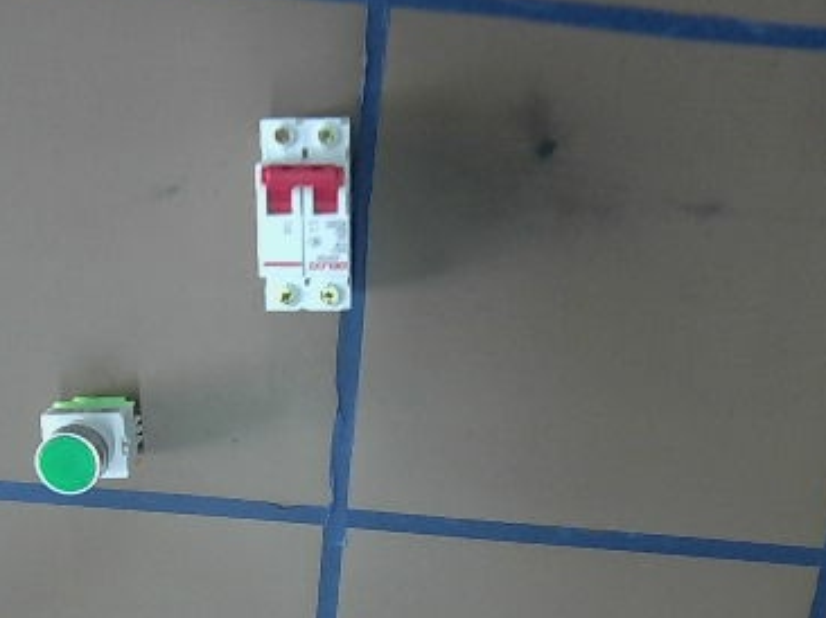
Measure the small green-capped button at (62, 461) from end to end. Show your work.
Real span ≈ 2.7 cm
Edge pixels: (36, 455), (99, 471)
Span in pixels = √((99 − 36)² + (471 − 455)²) = 65 px
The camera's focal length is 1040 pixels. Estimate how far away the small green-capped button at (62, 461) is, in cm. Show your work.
Depth = focal length × real span / span in pixels = 1040 × 2.7 / 65 = 43.2 cm
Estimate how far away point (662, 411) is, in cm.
48.4
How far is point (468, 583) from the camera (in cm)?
50.7
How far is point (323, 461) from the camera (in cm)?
49.1
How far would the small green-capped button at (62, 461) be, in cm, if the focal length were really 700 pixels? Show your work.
Depth = focal length × real span / span in pixels = 700 × 2.7 / 65 = 29.1 cm
